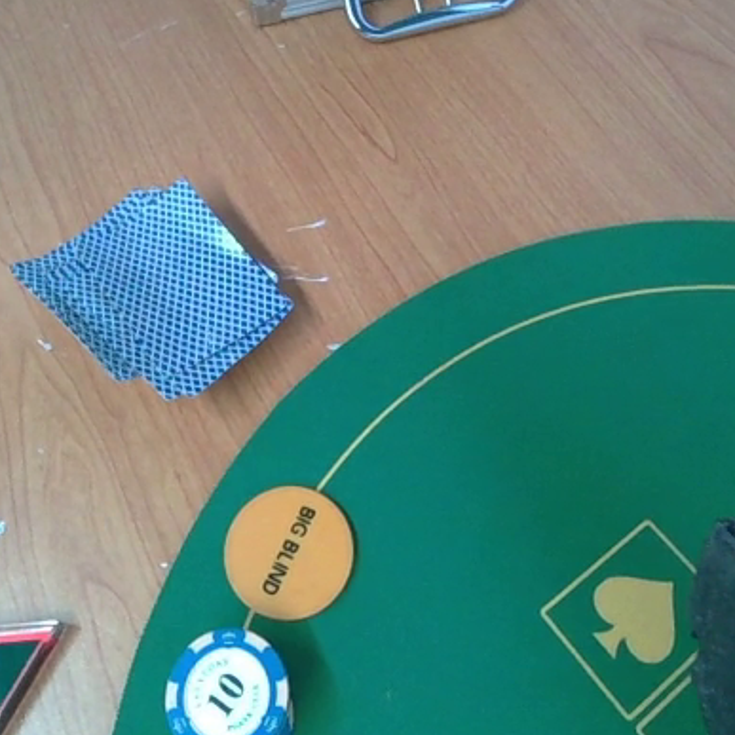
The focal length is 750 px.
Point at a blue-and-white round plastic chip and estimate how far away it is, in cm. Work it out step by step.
Position in the image: (228, 686)
Edge pixels: (166, 686), (287, 686)
Size in the image = 287 − 166 = 121 px
Physical size ≈ 4.0 cm
Depth = focal length × physical size / size in the image = 750 × 4.0 / 121 = 24.8 cm
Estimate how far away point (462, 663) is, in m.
0.26
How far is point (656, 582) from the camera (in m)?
0.27
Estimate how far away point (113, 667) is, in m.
0.27
